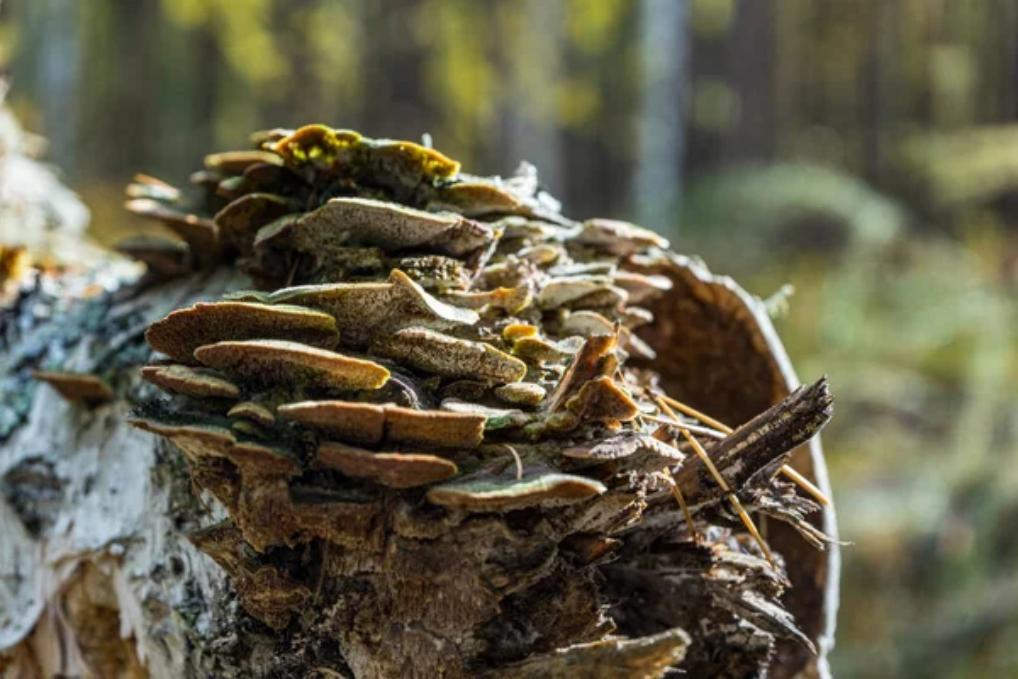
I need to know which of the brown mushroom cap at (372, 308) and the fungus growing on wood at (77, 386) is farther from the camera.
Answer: The fungus growing on wood is further.
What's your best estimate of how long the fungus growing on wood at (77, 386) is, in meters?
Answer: 0.024 m, roughly.
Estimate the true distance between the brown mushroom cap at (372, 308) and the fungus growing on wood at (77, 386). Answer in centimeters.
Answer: About 11.6 cm, straight-line.
